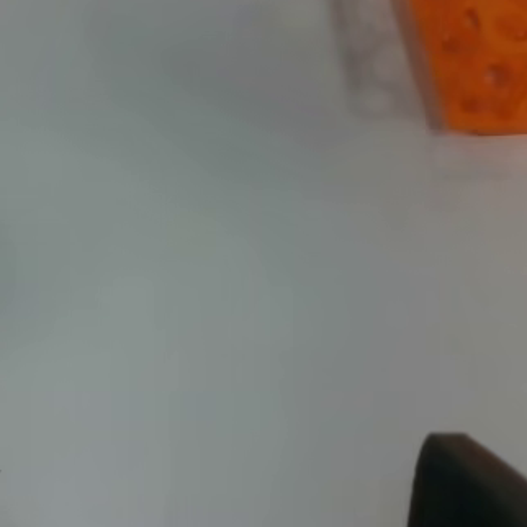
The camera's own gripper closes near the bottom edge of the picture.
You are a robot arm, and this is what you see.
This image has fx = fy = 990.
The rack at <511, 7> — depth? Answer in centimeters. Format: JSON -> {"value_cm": 41.2}
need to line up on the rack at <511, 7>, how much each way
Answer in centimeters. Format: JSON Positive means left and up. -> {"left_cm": -15.9, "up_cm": 1.2}
